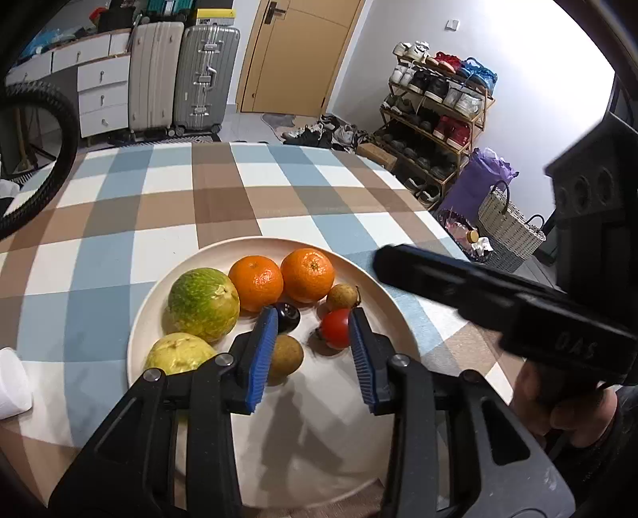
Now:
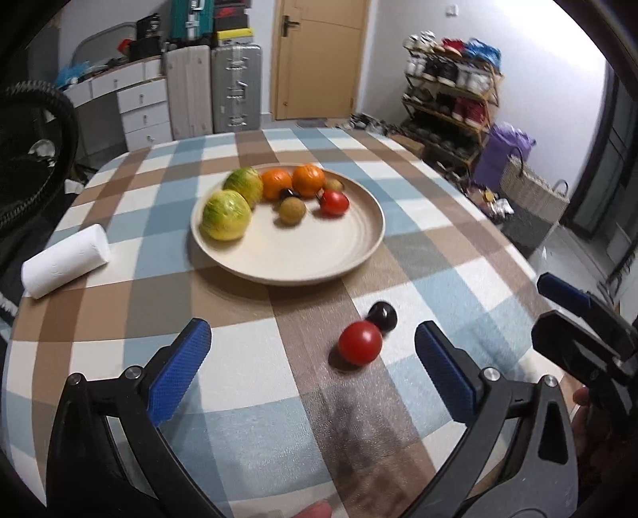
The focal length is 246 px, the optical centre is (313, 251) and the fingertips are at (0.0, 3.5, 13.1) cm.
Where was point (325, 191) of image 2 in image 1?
[332, 305]
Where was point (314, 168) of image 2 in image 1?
[318, 256]
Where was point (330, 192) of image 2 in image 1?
[340, 313]
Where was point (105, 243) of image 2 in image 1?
[20, 375]
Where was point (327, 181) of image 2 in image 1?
[335, 285]
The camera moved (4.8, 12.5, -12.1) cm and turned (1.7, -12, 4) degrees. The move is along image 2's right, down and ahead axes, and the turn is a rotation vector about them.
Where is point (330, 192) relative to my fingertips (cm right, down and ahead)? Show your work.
Same point in image 1: (340, 313)
Lens distortion: small
Without the rotation = (340, 313) rotated by (-1.7, 12, -4) degrees = (399, 320)
Disparity in y = 320 − 192 = 128 px
Pixels from centre = 320 − 251 = 69 px
Depth = (focal length × move down − pixels from centre × move ahead) ÷ disparity = (246 × 12.5 − 69 × (-12.1)) ÷ 128 = (3075 − (-834.9)) ÷ 128 = 3909.9 ÷ 128 = 30.5 cm
Right of the camera ≈ 2.2 cm
Down from the camera ≈ -7.5 cm
Offset = (right, down, depth) − fingertips = (2.2, -7.5, 30.5) − (0.0, 3.5, 13.1) = (2.2, -11.0, 17.4) cm
If I closed now, would that point be between the fingertips? no
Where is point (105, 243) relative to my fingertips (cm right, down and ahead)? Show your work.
Same point in image 1: (20, 375)
Lens distortion: too large to triangulate
Depth by eye ≈ 21.0 cm
Right of the camera ≈ -24.2 cm
Down from the camera ≈ -0.9 cm
Offset = (right, down, depth) − fingertips = (-24.2, -0.9, 21.0) − (0.0, 3.5, 13.1) = (-24.2, -4.4, 7.9) cm
If I closed now, would that point be between the fingertips? no
